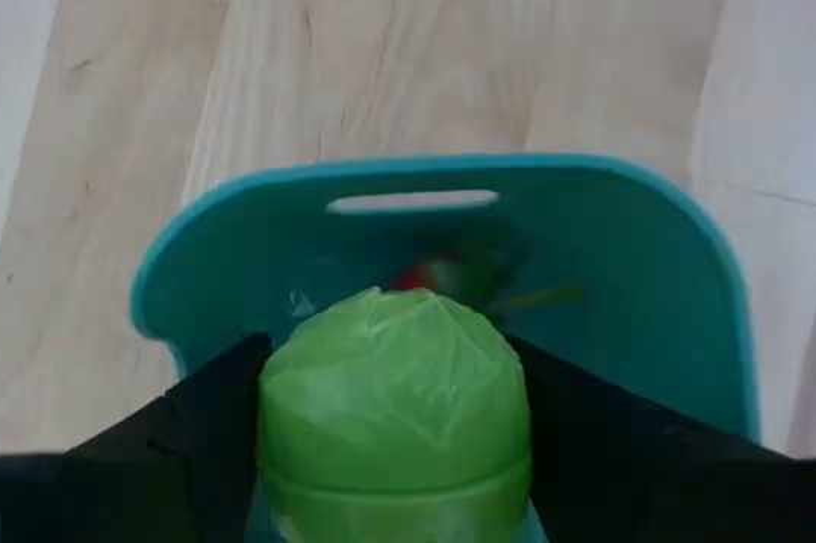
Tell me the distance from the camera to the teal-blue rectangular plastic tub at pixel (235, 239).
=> 99 millimetres
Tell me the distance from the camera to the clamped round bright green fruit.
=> 72 millimetres
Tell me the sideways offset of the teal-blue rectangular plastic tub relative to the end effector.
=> left 32 millimetres
